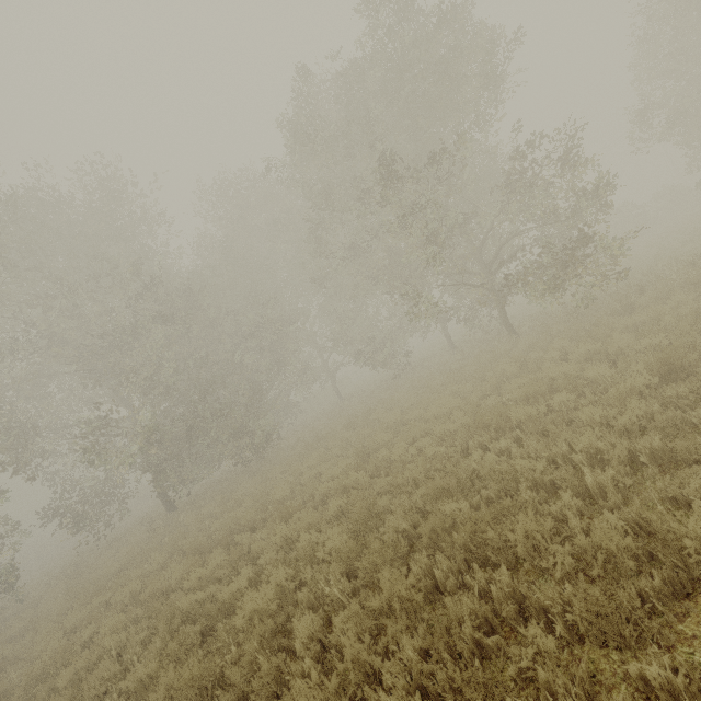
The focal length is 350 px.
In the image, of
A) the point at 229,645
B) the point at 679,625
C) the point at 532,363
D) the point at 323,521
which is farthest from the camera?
the point at 532,363

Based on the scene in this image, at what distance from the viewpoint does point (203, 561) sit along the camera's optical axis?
9492 mm

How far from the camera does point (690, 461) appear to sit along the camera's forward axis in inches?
168

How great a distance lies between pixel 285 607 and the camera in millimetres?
5613

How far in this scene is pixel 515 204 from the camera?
1259 cm

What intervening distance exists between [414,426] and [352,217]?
12117 mm

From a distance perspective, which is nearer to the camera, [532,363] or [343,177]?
[532,363]

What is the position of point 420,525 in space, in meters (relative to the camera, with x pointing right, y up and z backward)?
(1.15, -2.88, -5.77)

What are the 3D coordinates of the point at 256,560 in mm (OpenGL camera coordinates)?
(-2211, -4951, -8273)

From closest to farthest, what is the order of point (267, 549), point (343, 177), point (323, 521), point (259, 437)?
1. point (323, 521)
2. point (267, 549)
3. point (343, 177)
4. point (259, 437)

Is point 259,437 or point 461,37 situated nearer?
point 461,37

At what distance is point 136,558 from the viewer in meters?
12.9

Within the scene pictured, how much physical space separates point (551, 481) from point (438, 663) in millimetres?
3073

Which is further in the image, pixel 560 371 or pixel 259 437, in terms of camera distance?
pixel 259 437

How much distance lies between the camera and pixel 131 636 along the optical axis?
7324mm

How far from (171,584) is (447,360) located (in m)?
14.6

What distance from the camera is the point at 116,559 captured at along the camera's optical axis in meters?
15.5

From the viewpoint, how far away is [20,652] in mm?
10148

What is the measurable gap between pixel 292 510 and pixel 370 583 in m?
3.81

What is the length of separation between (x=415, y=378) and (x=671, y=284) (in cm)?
1077

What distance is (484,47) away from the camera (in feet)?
39.0
